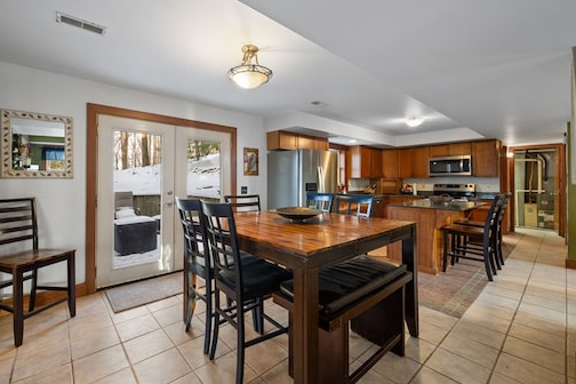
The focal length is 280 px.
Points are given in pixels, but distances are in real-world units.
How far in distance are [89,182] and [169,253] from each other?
1.21 m

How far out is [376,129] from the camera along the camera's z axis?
228 inches

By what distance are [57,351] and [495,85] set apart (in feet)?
13.7

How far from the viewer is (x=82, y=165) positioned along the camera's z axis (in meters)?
2.64

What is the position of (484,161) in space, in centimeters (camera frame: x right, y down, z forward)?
(370, -55, 590)

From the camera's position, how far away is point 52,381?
141 cm

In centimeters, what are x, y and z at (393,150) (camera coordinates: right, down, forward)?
(239, -93, 693)

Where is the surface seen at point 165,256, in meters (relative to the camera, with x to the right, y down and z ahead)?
(-1.53, 0.80, 3.27)

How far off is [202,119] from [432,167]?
5.00 metres

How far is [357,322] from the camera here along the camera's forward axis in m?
2.03

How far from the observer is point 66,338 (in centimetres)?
183

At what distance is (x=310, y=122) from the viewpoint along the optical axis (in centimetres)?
431

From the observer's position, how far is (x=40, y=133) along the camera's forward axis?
2.40 m

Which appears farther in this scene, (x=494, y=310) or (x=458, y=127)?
(x=458, y=127)

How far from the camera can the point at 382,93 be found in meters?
3.52

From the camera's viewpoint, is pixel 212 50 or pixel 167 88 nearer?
pixel 212 50

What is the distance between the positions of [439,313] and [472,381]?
0.87 metres

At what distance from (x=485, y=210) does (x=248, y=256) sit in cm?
552

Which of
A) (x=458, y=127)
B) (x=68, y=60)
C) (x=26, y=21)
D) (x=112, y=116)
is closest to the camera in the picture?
(x=26, y=21)

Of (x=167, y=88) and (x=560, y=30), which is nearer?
(x=560, y=30)

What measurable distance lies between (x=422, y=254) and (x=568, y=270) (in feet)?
6.00

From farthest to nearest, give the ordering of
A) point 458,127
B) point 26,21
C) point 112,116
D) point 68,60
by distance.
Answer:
point 458,127 → point 112,116 → point 68,60 → point 26,21

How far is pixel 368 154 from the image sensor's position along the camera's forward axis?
653cm
